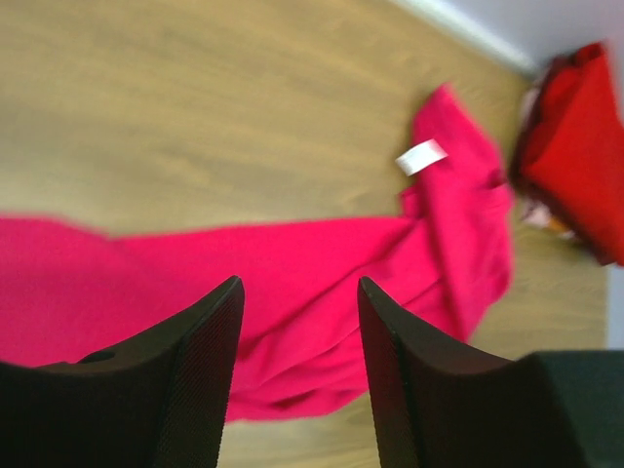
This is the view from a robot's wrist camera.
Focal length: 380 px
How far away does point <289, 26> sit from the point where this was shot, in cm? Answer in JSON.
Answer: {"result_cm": 34.4}
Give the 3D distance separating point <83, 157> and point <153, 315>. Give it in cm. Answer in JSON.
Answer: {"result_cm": 12.0}
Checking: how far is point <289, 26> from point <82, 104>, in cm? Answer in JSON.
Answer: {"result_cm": 18.9}
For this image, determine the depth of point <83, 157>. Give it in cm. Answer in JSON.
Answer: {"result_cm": 26.0}
